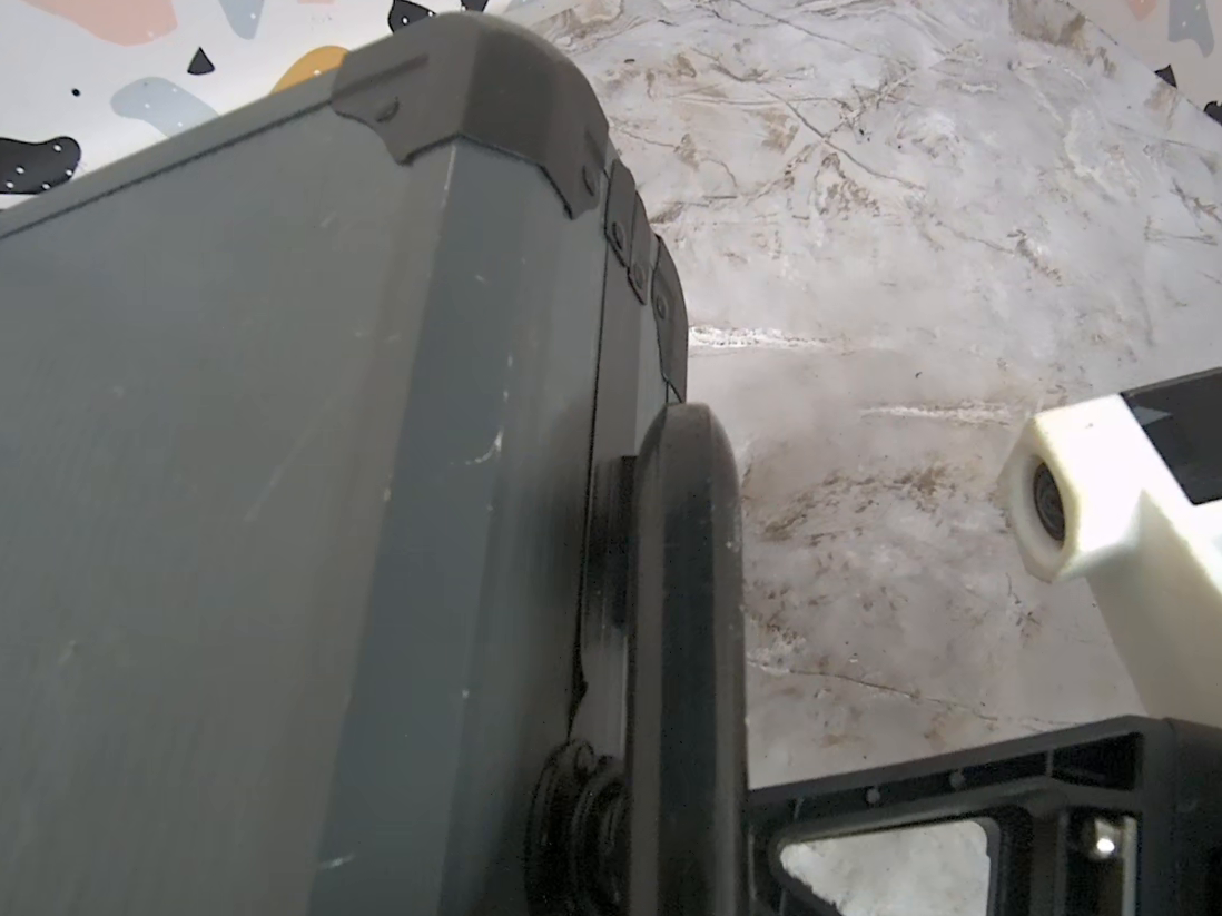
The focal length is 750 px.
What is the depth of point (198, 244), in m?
0.145
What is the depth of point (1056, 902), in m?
0.126
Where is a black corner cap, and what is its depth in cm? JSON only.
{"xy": [463, 75], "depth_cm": 13.1}
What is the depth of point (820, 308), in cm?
35.0
